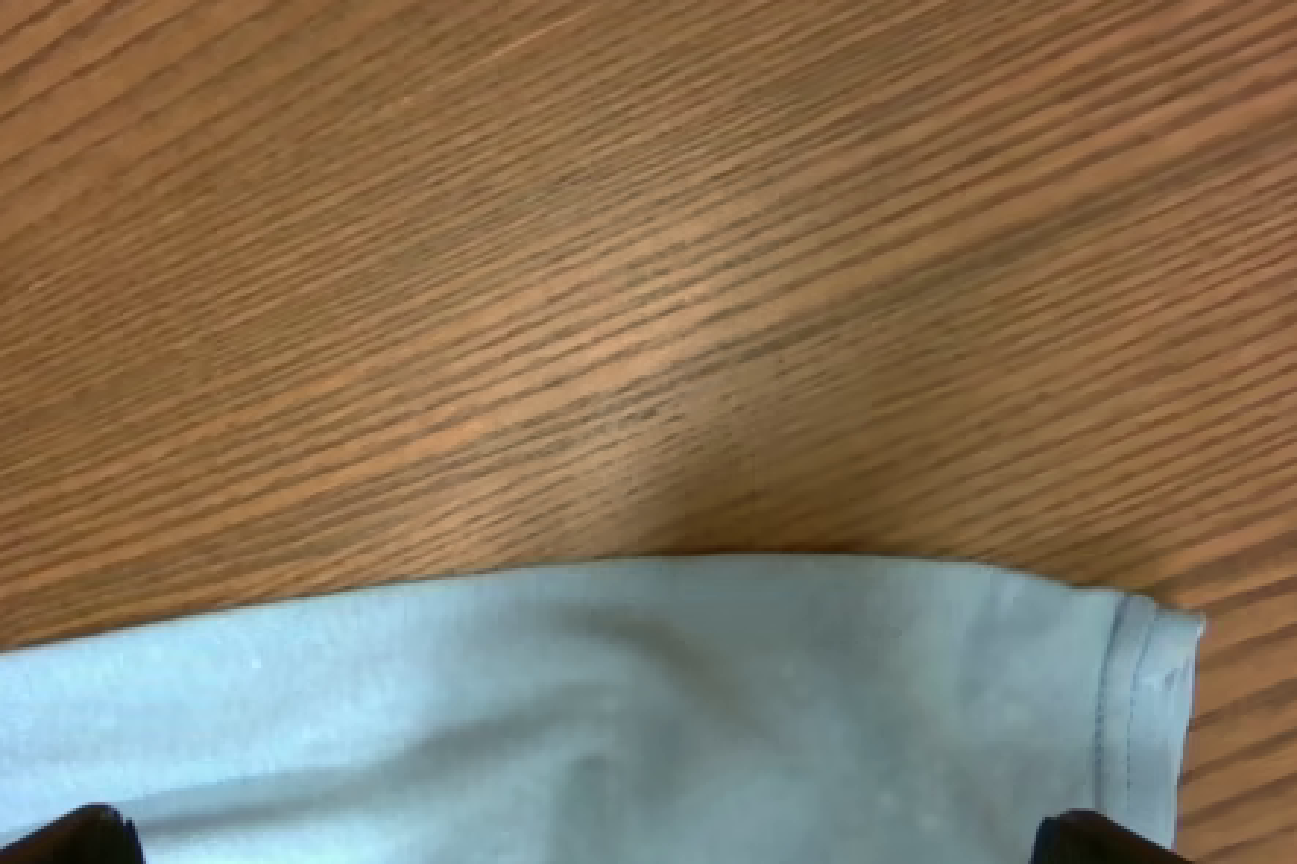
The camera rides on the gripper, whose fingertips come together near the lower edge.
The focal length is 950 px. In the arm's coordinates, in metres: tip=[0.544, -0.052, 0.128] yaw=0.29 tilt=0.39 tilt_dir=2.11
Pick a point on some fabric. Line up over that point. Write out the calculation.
Fabric: at (607, 798)
Spot straight below the gripper: (641, 631)
Offset right in the image ≈ -0.008 m
Offset up in the image ≈ -0.040 m
Image right, in the arm's axes = (cos(yaw), sin(yaw)) = (cos(0.29), sin(0.29)) = (0.958, 0.286)
Image up, in the arm's axes = (-sin(yaw), cos(yaw)) = (-0.286, 0.958)
Move = offset right · image right + offset up · image up = -0.008 · (0.958, 0.286) + (-0.040) · (-0.286, 0.958) = (0.004, -0.041) m
Target = tip + move = (0.544, -0.052) + (0.004, -0.041) = (0.548, -0.093) m
Length of the move = √(0.004² + (-0.041)²) = 0.041 m
Lined up before the move (within 0.02 m)? 0.041 ≥ 0.02, so no
